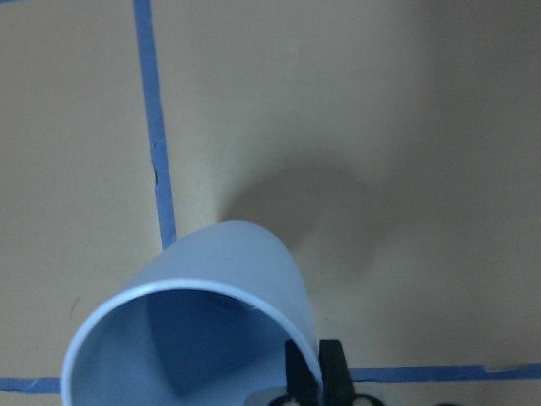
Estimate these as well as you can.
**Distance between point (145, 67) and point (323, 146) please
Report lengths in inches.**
I'd say 4.5 inches.

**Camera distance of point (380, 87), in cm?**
Depth: 24.9 centimeters.

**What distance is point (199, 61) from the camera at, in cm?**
It's roughly 26.2 centimeters from the lens.

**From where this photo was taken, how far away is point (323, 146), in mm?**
Point (323, 146) sits about 258 millimeters away.

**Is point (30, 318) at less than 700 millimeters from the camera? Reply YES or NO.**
YES.

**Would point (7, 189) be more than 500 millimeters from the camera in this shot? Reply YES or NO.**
NO.

